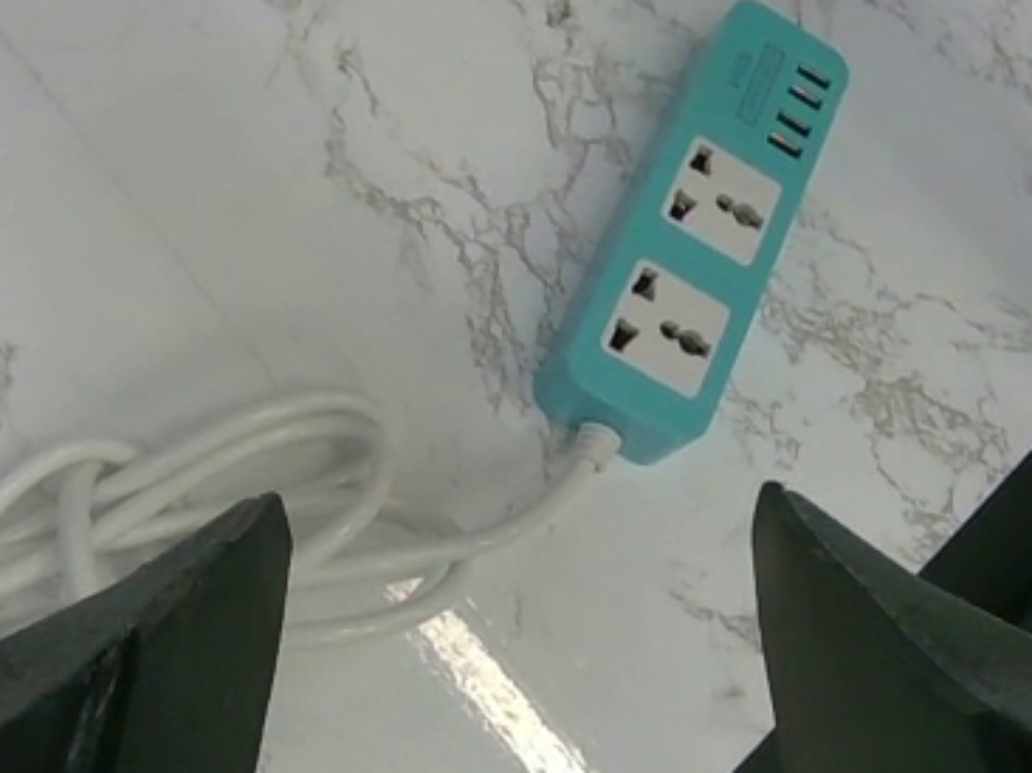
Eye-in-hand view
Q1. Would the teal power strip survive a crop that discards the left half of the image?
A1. Yes.

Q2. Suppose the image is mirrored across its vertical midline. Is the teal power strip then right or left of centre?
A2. Left.

